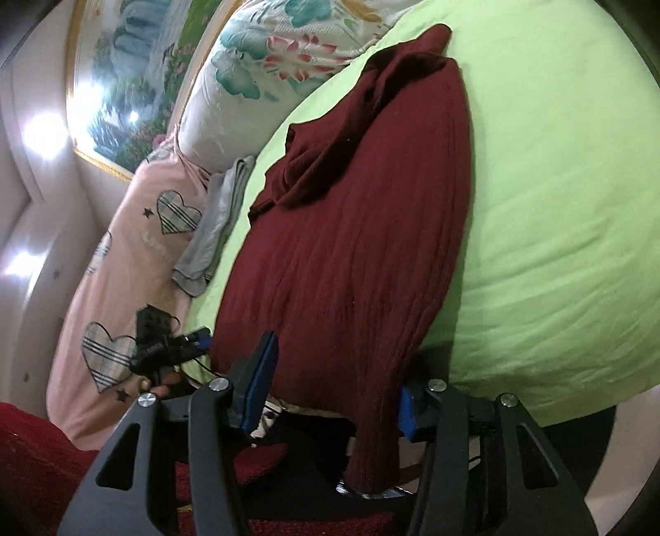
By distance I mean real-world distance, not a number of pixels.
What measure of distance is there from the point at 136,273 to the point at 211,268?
0.278m

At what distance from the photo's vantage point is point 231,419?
6.3 centimetres

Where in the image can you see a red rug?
(33,462)

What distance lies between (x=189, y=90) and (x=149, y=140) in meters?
0.504

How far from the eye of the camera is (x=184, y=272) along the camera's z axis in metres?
0.804

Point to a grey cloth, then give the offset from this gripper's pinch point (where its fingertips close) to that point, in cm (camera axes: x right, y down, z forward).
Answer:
(219, 231), offset (-33.3, -16.2, 60.0)

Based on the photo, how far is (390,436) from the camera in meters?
0.084

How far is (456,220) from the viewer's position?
0.093 m

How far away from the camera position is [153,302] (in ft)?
2.223

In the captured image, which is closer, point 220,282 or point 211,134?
point 220,282

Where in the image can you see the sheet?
(557, 227)

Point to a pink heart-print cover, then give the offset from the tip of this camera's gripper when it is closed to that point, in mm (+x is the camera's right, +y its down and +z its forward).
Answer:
(124, 256), offset (-656, -87, 499)

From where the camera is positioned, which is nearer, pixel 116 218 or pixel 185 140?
pixel 116 218

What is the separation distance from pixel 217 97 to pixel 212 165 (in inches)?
12.96

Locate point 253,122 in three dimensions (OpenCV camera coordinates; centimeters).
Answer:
(-24.0, -49.3, 70.9)

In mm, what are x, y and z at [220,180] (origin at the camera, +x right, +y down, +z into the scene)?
(-421, -365, 902)

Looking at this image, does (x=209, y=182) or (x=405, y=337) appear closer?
(x=405, y=337)

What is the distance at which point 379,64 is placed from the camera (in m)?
0.292

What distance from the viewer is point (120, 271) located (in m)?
0.605

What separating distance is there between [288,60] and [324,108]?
0.223 metres

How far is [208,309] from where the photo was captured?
55.8cm
